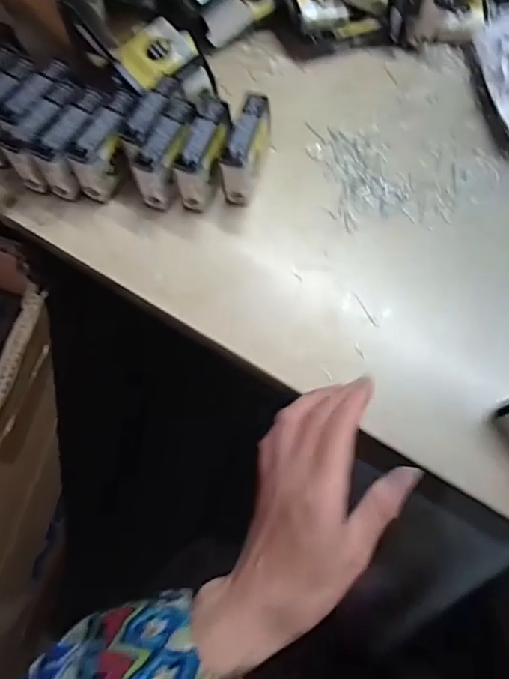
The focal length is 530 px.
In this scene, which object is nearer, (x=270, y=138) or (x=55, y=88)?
(x=55, y=88)

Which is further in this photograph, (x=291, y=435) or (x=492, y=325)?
(x=492, y=325)

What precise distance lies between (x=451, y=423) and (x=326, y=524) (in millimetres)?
136

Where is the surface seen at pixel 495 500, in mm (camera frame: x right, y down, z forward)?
(167, 108, 370)

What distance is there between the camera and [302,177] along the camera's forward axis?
1.476 ft

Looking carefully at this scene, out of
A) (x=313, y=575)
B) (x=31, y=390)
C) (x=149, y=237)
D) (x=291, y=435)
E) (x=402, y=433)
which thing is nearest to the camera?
(x=313, y=575)

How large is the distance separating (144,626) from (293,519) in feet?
0.326

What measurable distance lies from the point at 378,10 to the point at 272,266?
284 millimetres

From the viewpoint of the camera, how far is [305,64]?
0.491 m

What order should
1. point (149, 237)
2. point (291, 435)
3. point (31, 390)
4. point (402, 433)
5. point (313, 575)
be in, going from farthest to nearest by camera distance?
point (31, 390) → point (149, 237) → point (402, 433) → point (291, 435) → point (313, 575)

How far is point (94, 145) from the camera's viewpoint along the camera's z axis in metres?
0.391

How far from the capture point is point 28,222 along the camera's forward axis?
0.431 metres

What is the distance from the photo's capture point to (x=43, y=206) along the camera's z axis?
1.427 feet

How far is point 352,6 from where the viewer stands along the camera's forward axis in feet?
1.513

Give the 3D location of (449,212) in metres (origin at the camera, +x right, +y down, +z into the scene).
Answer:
(0.170, -0.111, 0.439)

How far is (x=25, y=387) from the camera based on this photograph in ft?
1.570

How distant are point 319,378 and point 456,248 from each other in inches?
6.43

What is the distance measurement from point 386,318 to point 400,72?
267 mm

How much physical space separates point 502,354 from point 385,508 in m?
0.165

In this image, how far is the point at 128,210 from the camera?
0.439 meters

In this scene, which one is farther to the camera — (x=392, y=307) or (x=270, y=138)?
(x=270, y=138)

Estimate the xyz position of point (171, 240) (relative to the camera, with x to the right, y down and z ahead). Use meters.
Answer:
(-0.065, -0.082, 0.432)

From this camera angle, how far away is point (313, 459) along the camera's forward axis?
0.328 meters
